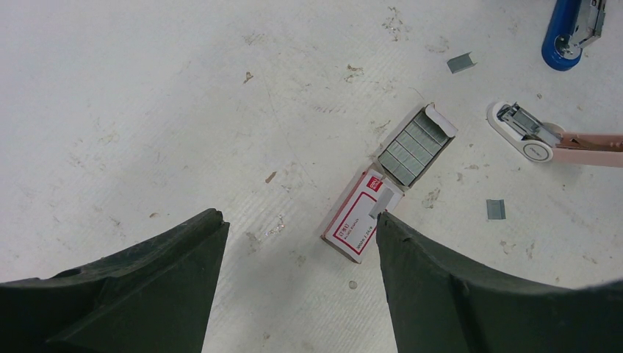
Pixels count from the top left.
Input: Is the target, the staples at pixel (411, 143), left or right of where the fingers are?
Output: The staples at pixel (411, 143)? right.
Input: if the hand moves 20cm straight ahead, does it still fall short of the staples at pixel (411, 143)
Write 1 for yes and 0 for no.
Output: 0
